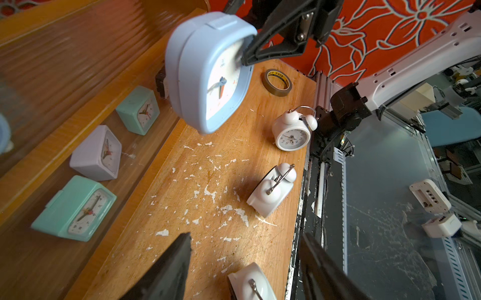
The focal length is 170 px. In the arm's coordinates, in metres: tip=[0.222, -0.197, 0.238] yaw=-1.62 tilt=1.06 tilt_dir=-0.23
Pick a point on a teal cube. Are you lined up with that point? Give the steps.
Teal cube: at (74, 208)
Spot straight below the gripper: (200, 252)
Offset right in the picture ≈ -0.153 m
Offset up in the picture ≈ 0.038 m
Picture right, in the arm's axes = (cos(yaw), sin(yaw)) = (cos(-1.62), sin(-1.62)) = (-0.049, -0.999)
Picture up, in the arm's axes = (-sin(yaw), cos(yaw)) = (0.999, -0.049)
Move = offset right * picture right + offset up * picture up = -0.153 * (-0.049, -0.999) + 0.038 * (0.999, -0.049) = (0.045, 0.151) m
New position = tip + move = (0.222, -0.197) + (0.045, 0.151) = (0.267, -0.046) m
Length of the move = sqrt(0.045^2 + 0.151^2) = 0.158 m
Lined up (within 0.02 m)? 0.158 >= 0.02, so no
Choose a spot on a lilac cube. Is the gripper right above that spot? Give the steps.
Lilac cube: at (97, 153)
Spot straight below the gripper: (200, 252)
Offset right in the picture ≈ -0.155 m
Offset up in the picture ≈ 0.101 m
Picture right, in the arm's axes = (cos(yaw), sin(yaw)) = (cos(-1.62), sin(-1.62)) = (-0.049, -0.999)
Picture up, in the arm's axes = (-sin(yaw), cos(yaw)) = (0.999, -0.049)
Move = offset right * picture right + offset up * picture up = -0.155 * (-0.049, -0.999) + 0.101 * (0.999, -0.049) = (0.108, 0.150) m
New position = tip + move = (0.222, -0.197) + (0.108, 0.150) = (0.330, -0.047) m
Length of the move = sqrt(0.108^2 + 0.150^2) = 0.185 m
Lined up (within 0.02 m)? 0.185 >= 0.02, so no
